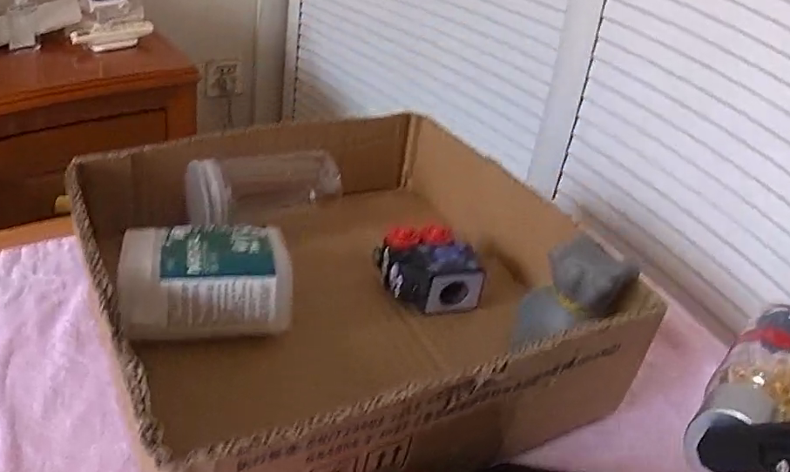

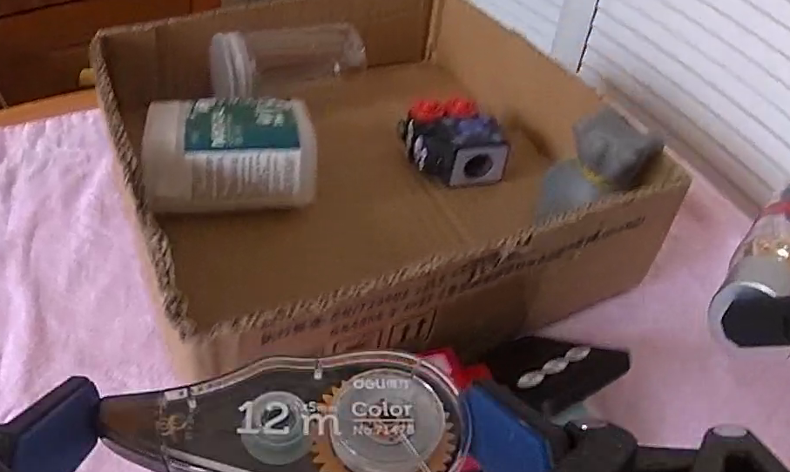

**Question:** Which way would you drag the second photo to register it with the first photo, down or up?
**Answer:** down

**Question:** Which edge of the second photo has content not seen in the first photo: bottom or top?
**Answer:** bottom

